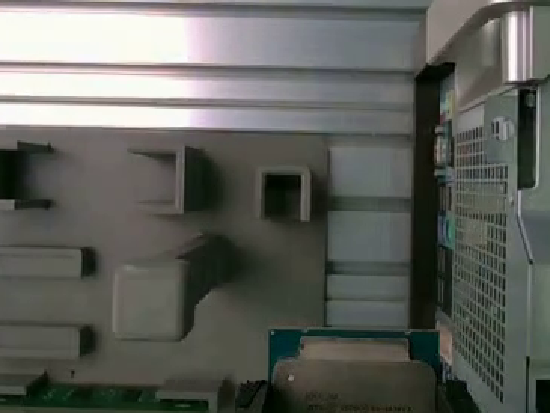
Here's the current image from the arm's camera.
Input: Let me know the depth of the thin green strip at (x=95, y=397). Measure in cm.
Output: 36.1 centimetres
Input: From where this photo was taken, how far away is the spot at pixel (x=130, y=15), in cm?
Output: 37.3 centimetres
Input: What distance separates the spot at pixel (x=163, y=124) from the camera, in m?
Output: 0.375 metres
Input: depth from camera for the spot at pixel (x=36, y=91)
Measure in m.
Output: 0.380 metres
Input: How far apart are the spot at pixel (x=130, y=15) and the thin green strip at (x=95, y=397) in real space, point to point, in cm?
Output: 23.1 centimetres
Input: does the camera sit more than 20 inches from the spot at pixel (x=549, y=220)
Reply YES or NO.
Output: NO
